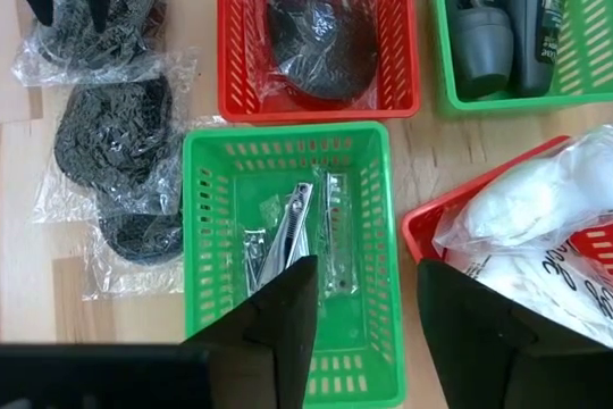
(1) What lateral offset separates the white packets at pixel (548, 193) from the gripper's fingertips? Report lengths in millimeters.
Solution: 88 to the right
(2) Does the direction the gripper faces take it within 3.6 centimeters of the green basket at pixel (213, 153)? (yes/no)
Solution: no
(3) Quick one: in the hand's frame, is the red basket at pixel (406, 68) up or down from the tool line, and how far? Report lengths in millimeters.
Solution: 55 up
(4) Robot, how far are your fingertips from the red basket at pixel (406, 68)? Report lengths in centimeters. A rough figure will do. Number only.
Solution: 15
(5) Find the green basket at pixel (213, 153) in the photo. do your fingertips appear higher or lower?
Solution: lower
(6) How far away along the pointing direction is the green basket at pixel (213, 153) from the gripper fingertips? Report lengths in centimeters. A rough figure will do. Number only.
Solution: 12
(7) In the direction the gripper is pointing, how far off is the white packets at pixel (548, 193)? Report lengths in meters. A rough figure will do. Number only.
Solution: 0.06
